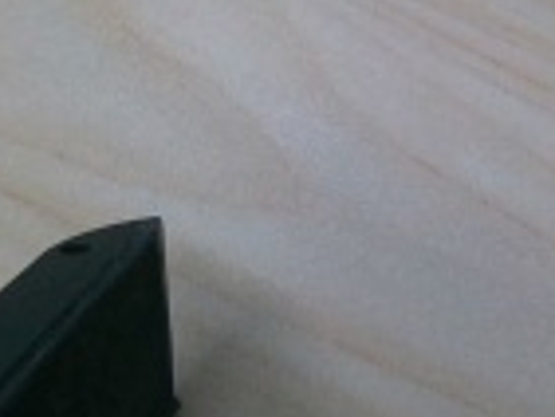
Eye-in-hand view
Prompt: Ranking pixel (151, 265) and pixel (246, 348) by distance from the camera, which comes out farther?
Response: pixel (246, 348)

Prompt: Ranking pixel (159, 37) and the bare tabletop near (497, 399) by distance from the camera, which comes out farther?
Response: pixel (159, 37)

Prompt: Ranking pixel (116, 352) and pixel (289, 186) by distance from the camera, which comes out farther?
Response: pixel (289, 186)

Prompt: How far is pixel (214, 57) from me, looking through this camera? Report lengths in centimeters. A rough figure will do.
Response: 13 cm

Prompt: From where this photo was taken, how far away is pixel (509, 13)? Report lengths in centimeters. A rough figure will do.
Response: 13 cm

Prompt: What's the 3D distance the bare tabletop near (497, 399) to pixel (289, 186)? Report lengths in centimeters. A rough figure will do.
Response: 4 cm

Prompt: Measure how far pixel (116, 352) and pixel (509, 13) are from each other. Report lengths in centimeters. A rough figure will do.
Response: 8 cm

Prompt: how far pixel (151, 265) from pixel (159, 37)
Report lengths in centimeters. A rough figure will do.
Response: 6 cm

